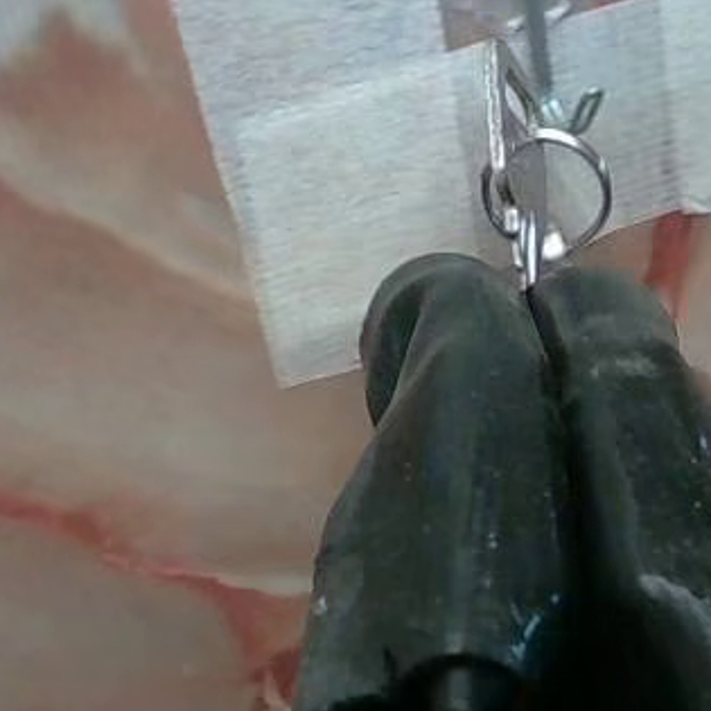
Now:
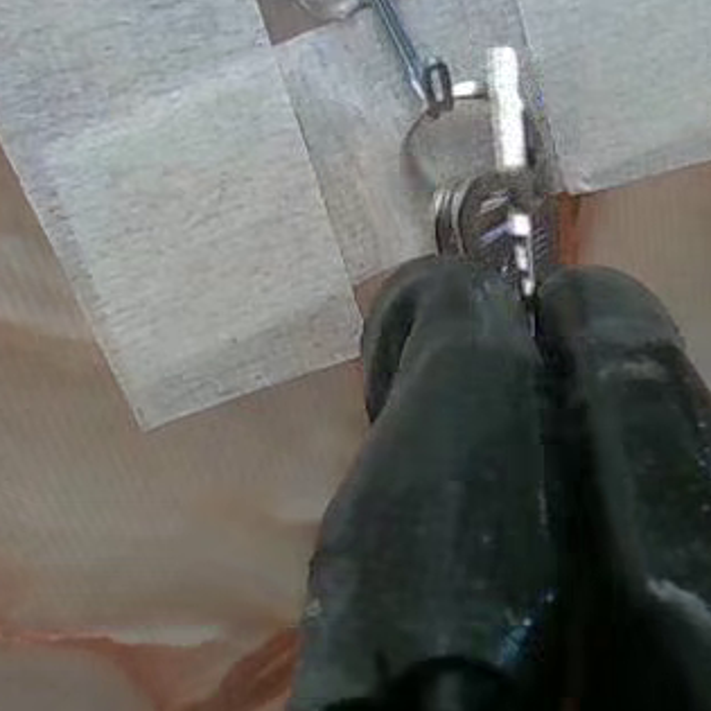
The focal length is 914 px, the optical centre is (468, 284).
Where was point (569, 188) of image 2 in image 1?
[685, 208]
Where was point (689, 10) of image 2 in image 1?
out of view
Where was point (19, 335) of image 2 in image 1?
[189, 288]
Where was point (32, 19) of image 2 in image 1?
[248, 8]
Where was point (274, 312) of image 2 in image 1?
hidden
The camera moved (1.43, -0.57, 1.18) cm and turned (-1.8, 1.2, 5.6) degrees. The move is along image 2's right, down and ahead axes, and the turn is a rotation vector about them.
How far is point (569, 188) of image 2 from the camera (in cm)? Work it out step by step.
In image 1: (685, 208)
Lens distortion: small
Without the rotation = (685, 208) rotated by (1.8, -1.2, -5.6) degrees = (656, 160)
Disparity in x = 656 − 569 = 87 px
Pixels from centre = 656 − 468 = 188 px
Depth = (focal length × move right − pixels from centre × move ahead) / disparity = (914 × 1.43 − 188 × 1.18) / 87 = (1307.02 − 221.84) / 87 = 1085.18 / 87 = 12.5 cm
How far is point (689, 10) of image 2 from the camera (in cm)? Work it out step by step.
In image 1: out of view, so can't triangulate
Estimated depth ≈ 12.2 cm
